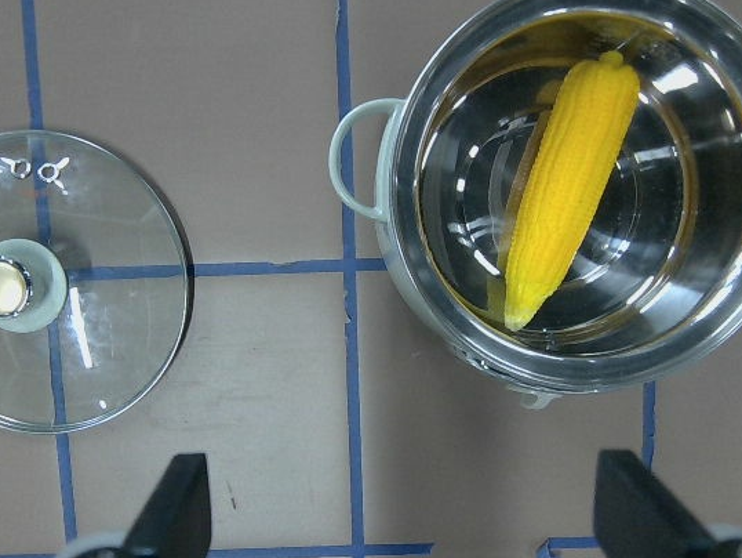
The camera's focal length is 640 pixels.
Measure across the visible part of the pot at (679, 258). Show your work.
Physical size ≈ 23.3 cm
Opposite edges: (466, 24), (715, 347)
Size in the image = √((715 − 466)² + (347 − 24)²) = 408 px
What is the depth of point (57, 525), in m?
0.512
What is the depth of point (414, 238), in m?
0.367
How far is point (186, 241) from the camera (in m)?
0.500
